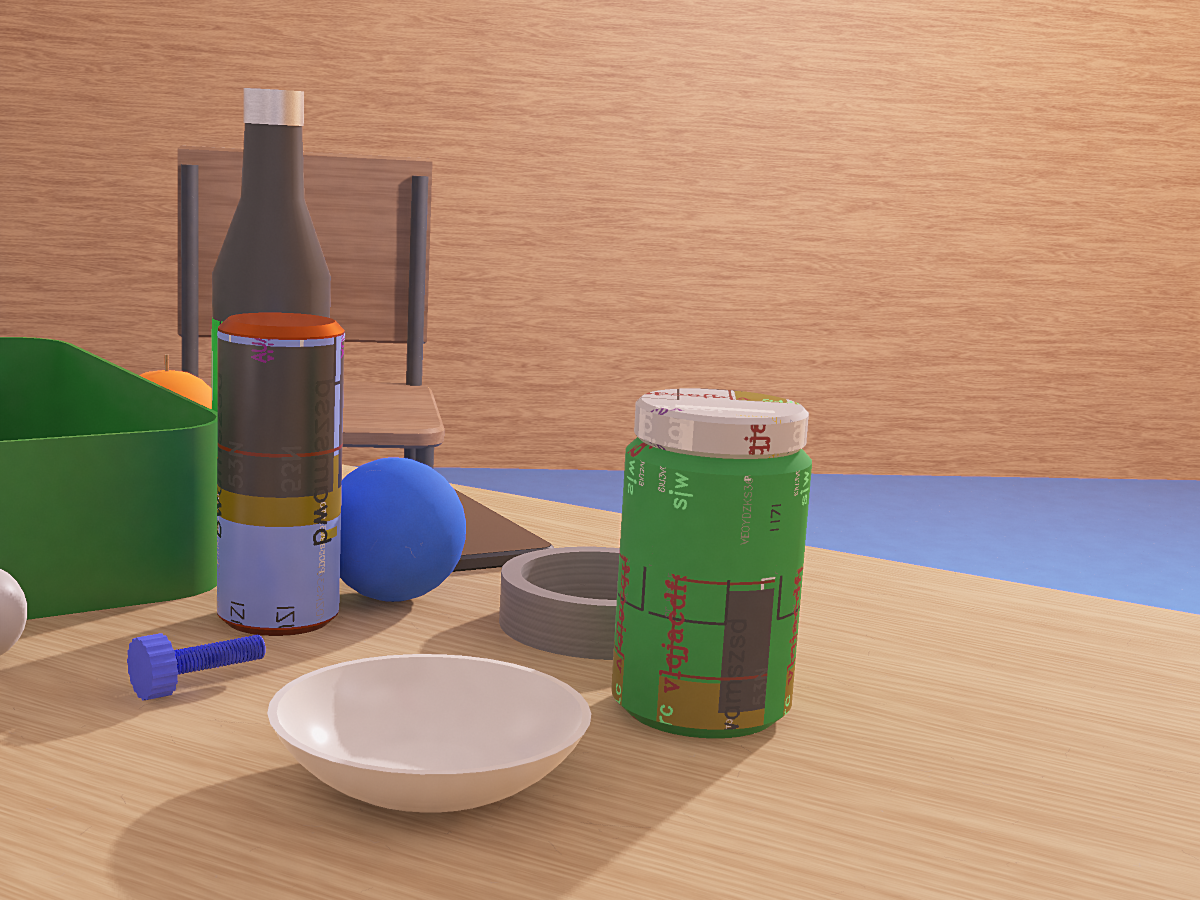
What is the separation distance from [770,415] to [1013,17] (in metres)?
3.911

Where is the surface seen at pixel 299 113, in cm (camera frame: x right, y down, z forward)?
(-15.1, -16.9, 77.5)

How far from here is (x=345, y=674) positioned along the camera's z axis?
0.557 meters

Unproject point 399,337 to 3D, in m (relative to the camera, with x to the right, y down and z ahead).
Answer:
(-0.348, -0.195, 2.674)

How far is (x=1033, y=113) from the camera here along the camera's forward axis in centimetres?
421.3

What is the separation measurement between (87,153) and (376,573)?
11.322 ft

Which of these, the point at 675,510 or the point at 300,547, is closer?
the point at 675,510

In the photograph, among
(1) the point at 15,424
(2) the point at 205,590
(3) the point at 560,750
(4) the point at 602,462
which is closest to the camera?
(3) the point at 560,750

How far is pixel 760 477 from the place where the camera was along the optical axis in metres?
0.553

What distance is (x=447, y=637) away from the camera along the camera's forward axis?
2.211 ft

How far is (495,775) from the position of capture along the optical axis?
478 mm

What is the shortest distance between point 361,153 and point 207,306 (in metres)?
1.432

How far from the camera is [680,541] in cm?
55.9

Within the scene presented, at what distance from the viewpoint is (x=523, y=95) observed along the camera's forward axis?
398.0cm

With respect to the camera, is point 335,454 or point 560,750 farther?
point 335,454

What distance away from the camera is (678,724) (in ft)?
1.876

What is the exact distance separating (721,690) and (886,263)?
12.431ft
